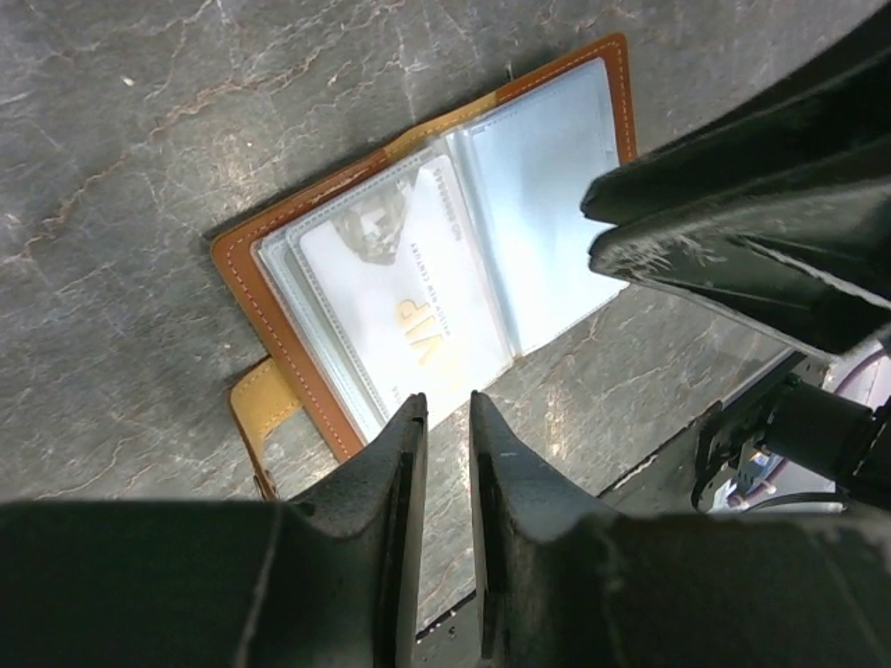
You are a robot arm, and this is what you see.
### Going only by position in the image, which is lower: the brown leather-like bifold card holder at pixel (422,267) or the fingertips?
the fingertips

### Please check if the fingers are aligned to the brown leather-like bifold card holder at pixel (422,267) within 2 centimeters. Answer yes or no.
yes

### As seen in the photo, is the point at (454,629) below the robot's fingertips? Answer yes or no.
yes

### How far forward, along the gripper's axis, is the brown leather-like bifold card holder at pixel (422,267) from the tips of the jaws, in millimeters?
approximately 52 millimeters

